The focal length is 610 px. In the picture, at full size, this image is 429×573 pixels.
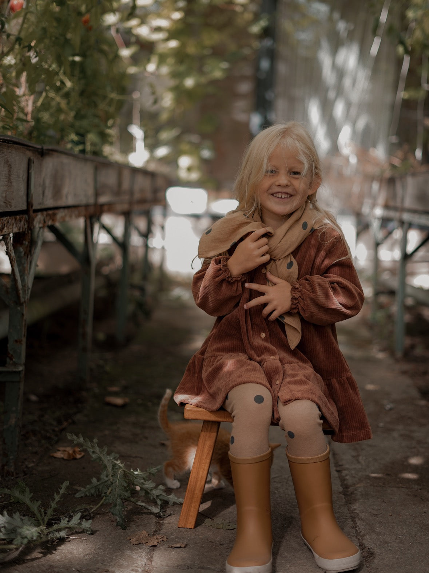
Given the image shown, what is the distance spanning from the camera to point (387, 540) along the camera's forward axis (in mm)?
2125

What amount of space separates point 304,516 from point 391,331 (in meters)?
4.01

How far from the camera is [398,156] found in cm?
734

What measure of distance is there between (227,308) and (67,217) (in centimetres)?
108

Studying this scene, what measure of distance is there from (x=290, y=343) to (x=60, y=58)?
1870mm

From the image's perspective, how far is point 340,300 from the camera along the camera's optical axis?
214 centimetres

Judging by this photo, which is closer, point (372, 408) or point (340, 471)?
point (340, 471)

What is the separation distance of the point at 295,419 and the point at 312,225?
0.72 meters

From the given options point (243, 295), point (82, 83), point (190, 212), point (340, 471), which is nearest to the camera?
point (243, 295)

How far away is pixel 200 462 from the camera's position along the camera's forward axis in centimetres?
217

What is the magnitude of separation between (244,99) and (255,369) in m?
9.78

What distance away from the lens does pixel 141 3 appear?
7.05 m

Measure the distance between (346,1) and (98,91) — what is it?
748cm

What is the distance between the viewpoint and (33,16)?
9.73 feet

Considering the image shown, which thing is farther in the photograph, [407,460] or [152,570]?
[407,460]

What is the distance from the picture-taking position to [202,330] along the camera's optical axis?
18.8 ft

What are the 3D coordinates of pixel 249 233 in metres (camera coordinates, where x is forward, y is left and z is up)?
(2.27, -0.13, 0.20)

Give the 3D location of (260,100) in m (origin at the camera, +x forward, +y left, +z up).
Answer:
(9.92, -0.75, 3.04)

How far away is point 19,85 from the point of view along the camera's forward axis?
2801 mm

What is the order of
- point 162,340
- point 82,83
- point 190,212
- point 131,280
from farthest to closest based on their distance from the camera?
point 190,212, point 131,280, point 162,340, point 82,83

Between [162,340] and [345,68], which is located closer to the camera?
[162,340]

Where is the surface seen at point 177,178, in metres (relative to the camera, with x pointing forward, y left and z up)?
(10.84, 0.66, 1.94)

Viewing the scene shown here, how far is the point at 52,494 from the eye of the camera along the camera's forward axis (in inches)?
92.8
